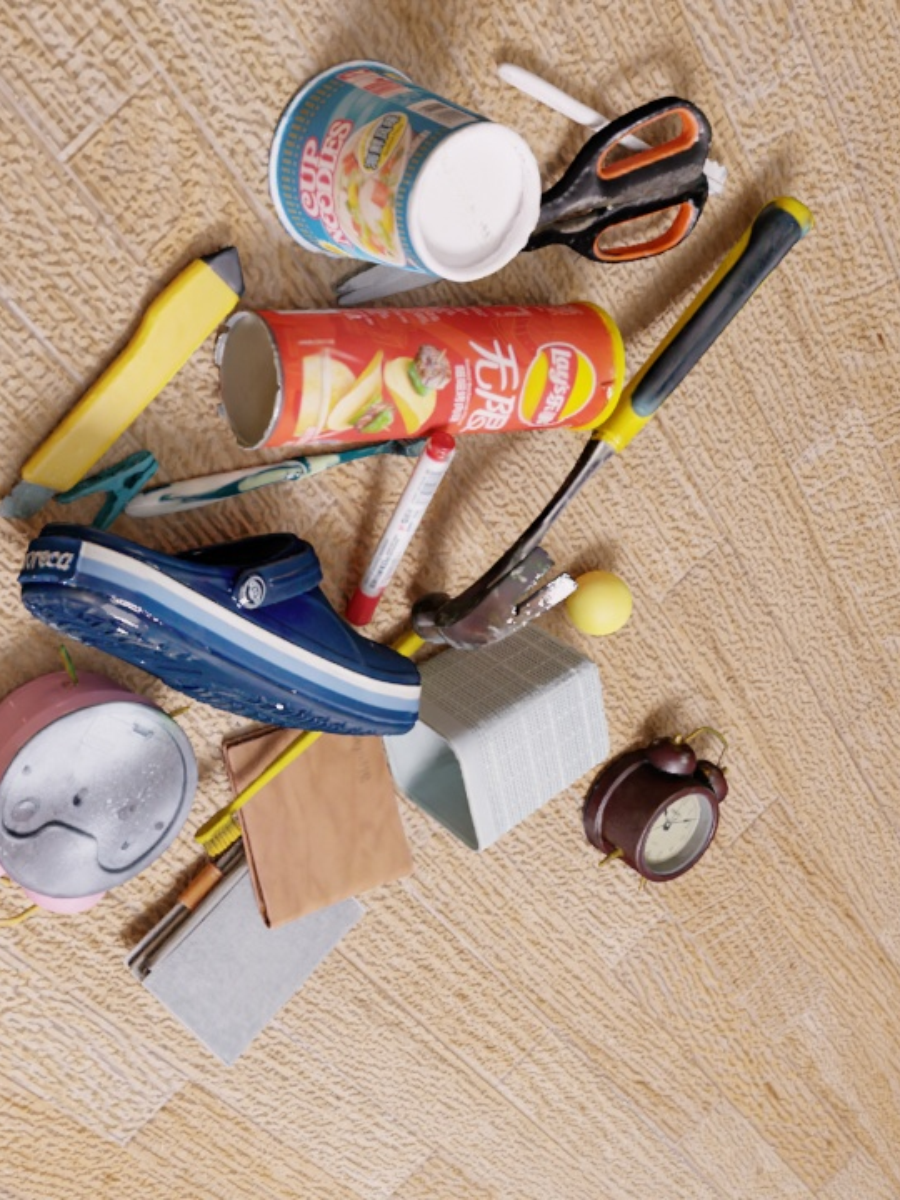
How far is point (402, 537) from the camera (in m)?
0.82
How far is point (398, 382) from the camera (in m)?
0.76
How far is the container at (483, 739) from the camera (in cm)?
92.2
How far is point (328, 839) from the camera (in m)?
0.90
